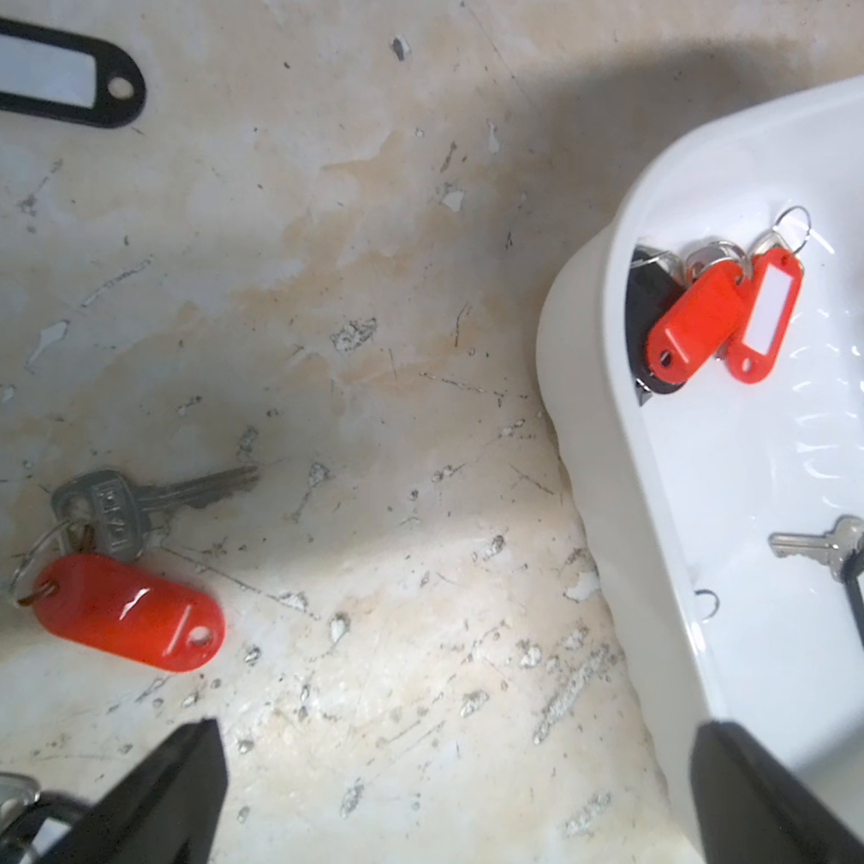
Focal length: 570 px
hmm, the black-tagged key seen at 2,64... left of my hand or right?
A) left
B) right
A)
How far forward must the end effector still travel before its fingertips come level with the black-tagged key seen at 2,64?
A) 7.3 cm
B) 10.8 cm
B)
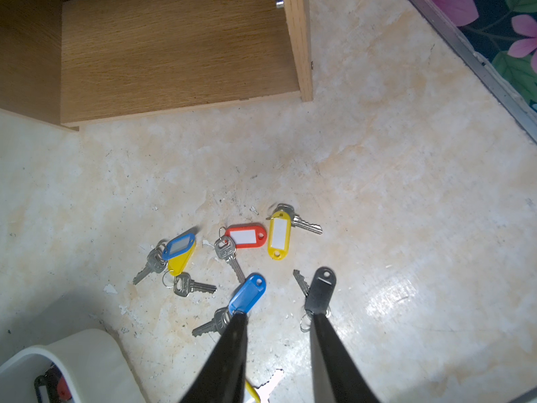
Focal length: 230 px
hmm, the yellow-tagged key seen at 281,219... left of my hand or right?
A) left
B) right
B)
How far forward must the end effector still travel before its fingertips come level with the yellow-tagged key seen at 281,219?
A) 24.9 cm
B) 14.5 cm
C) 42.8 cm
B)
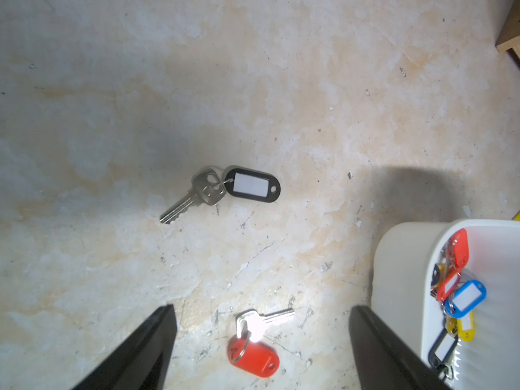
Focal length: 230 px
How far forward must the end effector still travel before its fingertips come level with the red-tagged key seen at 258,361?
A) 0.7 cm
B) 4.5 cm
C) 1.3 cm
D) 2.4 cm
B)
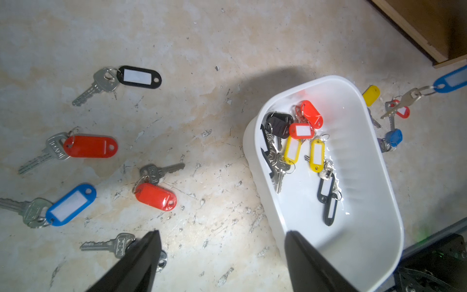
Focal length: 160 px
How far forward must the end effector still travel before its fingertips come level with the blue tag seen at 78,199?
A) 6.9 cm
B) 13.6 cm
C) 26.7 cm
A)
